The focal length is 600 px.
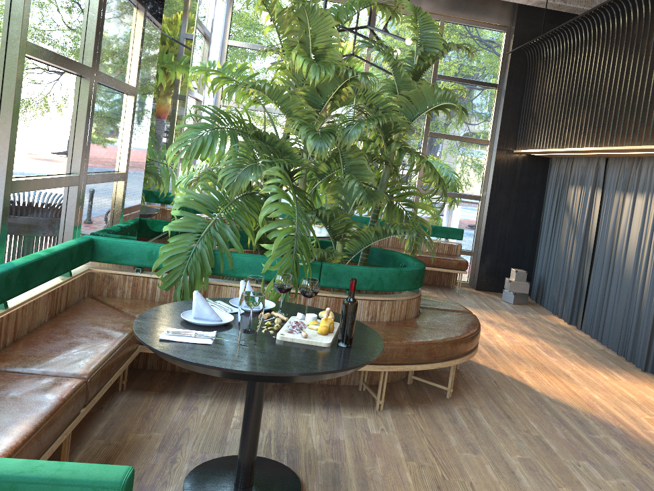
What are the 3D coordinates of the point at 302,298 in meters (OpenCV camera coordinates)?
(-0.17, 0.36, 4.16)

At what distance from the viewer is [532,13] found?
7915 millimetres

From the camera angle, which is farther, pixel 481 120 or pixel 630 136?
pixel 481 120

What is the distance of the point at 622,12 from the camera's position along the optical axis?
5488mm

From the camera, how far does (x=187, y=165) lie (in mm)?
4099

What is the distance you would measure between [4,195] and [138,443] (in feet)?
4.60

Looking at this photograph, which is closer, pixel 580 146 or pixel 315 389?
pixel 315 389

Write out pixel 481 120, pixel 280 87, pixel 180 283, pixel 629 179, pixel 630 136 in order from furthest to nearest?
pixel 481 120, pixel 629 179, pixel 630 136, pixel 280 87, pixel 180 283

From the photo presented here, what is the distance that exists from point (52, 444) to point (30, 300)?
1167mm

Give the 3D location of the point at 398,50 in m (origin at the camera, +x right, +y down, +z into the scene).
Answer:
(0.66, -1.83, 5.44)

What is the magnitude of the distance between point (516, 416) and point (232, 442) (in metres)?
1.93

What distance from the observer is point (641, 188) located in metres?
5.74

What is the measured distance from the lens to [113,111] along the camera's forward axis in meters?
4.05

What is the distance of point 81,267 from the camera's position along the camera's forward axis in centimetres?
409

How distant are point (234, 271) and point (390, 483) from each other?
1.74m

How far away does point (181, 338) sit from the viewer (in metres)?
2.49

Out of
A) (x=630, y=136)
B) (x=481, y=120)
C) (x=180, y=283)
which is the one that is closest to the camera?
(x=180, y=283)

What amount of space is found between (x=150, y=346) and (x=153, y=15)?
2.51 m

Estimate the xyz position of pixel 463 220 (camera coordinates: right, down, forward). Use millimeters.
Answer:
(1982, -353, 8539)

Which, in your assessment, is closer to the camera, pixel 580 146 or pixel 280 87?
pixel 280 87

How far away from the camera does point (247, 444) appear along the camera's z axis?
281cm

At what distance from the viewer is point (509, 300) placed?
308 inches

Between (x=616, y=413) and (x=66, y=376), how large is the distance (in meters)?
3.64
